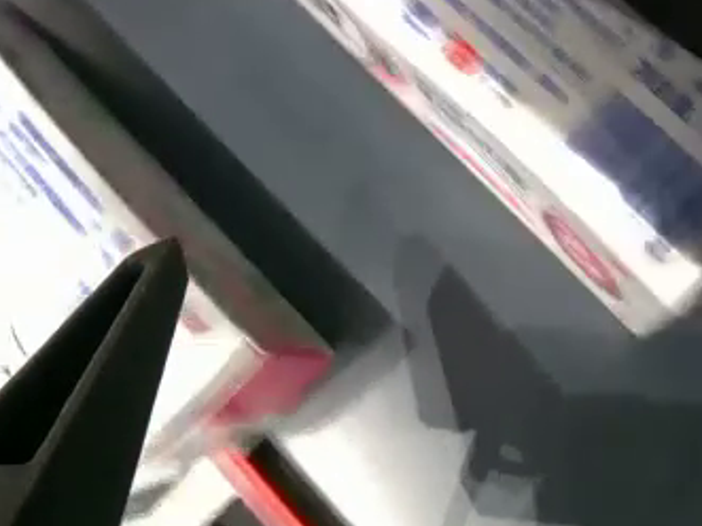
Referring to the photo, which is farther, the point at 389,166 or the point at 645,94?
the point at 389,166

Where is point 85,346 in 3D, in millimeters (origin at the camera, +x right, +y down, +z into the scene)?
(-38, 12, 105)

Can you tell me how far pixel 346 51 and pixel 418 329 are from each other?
94mm

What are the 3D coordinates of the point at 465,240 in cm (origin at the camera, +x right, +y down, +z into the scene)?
(3.5, -0.6, 21.0)

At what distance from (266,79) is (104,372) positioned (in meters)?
0.160

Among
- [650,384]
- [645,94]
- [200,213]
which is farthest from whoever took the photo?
[200,213]

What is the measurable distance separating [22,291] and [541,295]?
5.37 inches

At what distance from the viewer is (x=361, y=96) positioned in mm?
228

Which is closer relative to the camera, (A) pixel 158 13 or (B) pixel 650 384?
(B) pixel 650 384

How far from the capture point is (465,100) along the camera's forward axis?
155mm

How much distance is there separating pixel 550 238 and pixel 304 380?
0.265ft

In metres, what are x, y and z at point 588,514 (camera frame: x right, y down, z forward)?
(0.065, 0.069, 0.187)

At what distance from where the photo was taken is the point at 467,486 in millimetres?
199

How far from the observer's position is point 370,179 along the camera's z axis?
223 mm

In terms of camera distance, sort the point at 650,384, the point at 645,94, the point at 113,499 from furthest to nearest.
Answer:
the point at 650,384 > the point at 645,94 > the point at 113,499

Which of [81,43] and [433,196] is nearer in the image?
[433,196]

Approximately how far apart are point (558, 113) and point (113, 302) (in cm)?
9.3

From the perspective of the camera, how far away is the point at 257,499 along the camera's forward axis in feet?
0.711

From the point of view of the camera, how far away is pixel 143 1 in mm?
259

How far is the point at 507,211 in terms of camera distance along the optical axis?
20.7cm

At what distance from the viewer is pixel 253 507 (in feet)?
0.711

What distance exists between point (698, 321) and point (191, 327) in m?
0.130

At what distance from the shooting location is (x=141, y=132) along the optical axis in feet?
0.824
